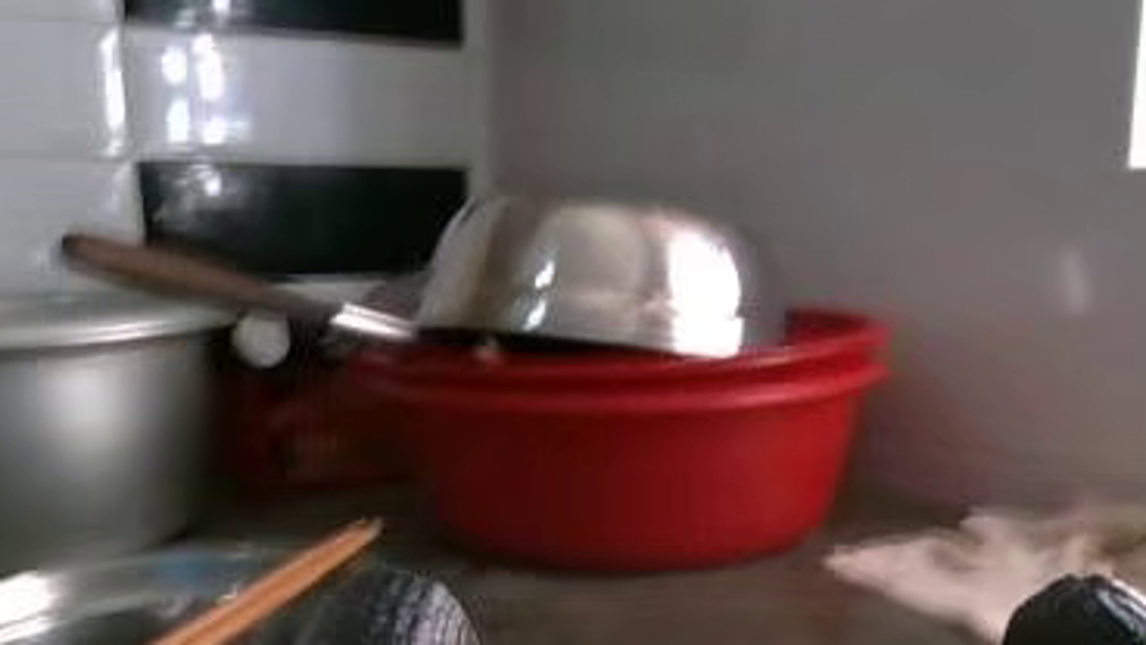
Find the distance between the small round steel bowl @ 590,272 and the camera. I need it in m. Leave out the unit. 0.626
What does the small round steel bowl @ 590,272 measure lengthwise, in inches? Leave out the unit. 7.0
